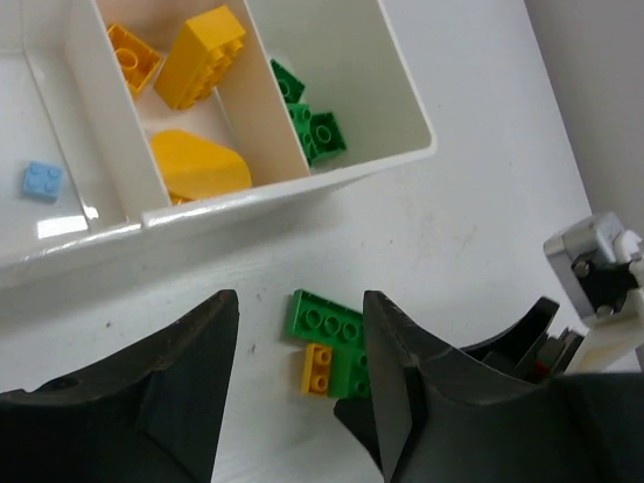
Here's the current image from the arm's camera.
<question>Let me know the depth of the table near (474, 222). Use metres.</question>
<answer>0.461 metres.</answer>
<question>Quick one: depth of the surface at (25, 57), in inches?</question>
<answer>9.9 inches.</answer>
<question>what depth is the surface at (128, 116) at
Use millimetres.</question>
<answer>216 millimetres.</answer>
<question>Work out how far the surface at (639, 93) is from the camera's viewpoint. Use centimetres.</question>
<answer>61.0 centimetres.</answer>
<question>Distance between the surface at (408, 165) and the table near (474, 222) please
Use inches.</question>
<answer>3.8 inches.</answer>
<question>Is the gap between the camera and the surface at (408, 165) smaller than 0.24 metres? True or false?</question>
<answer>False.</answer>
